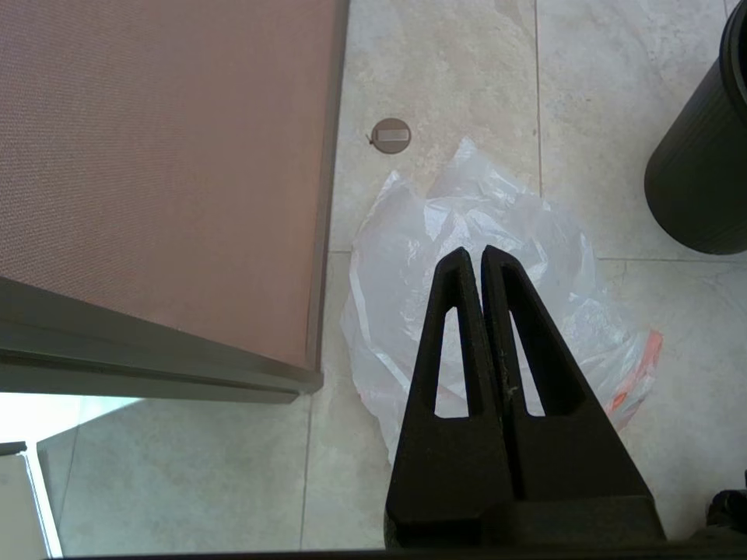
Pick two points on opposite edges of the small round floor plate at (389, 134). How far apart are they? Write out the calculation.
Physical size ≈ 5.7 cm
Edge pixels: (374, 127), (408, 144)
Size in the image = sqrt((408 - 374)^2 + (144 - 127)^2) = 38 px
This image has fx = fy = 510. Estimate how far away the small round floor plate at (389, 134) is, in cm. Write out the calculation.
Depth = focal length * physical size / size in the image = 510 * 5.7 / 38 = 76.5 cm
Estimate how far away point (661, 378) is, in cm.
67.0
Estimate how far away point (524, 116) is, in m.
0.763
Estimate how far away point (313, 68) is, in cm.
62.0
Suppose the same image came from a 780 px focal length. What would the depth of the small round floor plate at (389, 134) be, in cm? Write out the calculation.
Depth = focal length * physical size / size in the image = 780 * 5.7 / 38 = 117.0 cm
